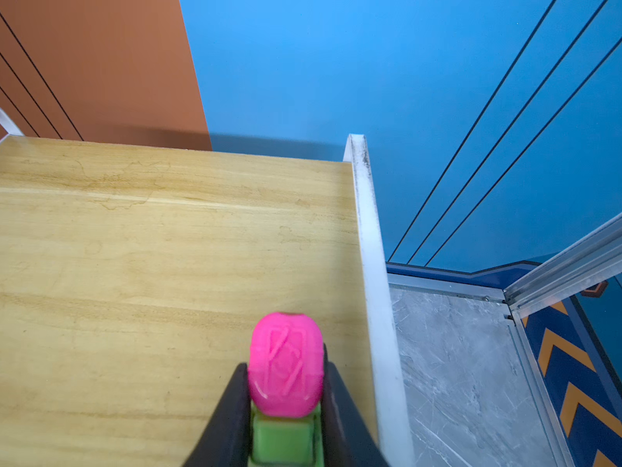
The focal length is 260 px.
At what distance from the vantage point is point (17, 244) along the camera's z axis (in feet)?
0.469

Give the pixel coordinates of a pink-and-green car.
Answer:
[285, 343]

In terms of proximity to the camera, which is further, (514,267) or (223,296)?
(514,267)

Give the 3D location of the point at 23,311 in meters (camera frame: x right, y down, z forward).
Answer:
(-0.151, 0.039, 0.124)

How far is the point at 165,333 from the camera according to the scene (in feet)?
0.422

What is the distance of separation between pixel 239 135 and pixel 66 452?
0.317 m

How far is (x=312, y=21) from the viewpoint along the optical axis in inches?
9.43

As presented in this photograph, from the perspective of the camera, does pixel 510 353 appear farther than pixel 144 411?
Yes

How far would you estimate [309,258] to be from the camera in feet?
0.532

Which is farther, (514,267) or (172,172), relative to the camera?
(514,267)

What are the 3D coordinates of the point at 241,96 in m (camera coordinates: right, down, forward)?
(-0.083, -0.151, 0.297)

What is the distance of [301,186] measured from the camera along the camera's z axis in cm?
19.4

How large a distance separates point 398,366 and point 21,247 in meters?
0.217

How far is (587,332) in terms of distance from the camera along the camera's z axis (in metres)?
0.468

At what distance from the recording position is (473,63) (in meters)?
0.266

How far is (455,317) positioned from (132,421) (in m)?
0.539

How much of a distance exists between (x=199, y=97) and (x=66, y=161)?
0.540 feet

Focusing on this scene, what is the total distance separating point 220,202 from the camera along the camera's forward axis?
17.8 centimetres
